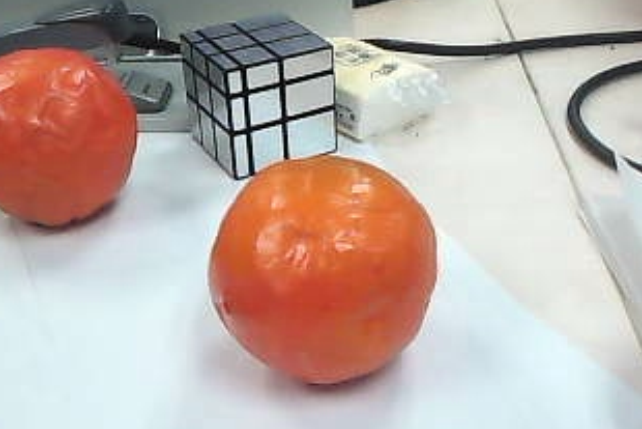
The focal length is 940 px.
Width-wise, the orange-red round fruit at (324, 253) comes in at 7.2 centimeters.
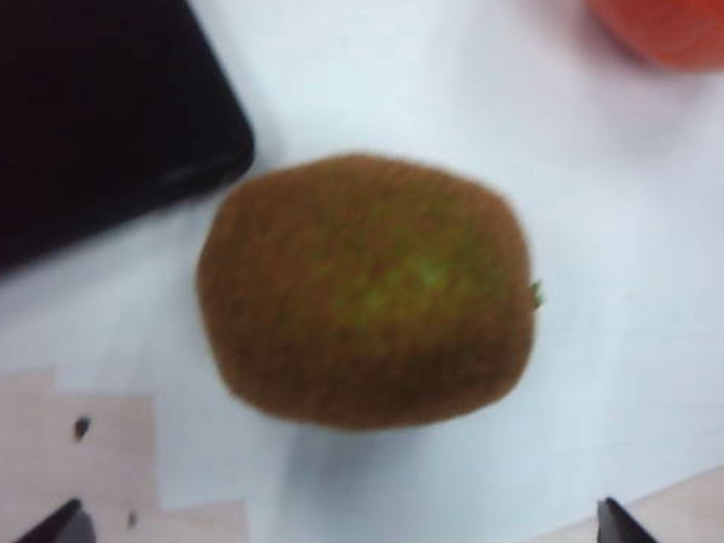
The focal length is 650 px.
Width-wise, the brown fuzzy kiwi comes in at 6.4 centimeters.
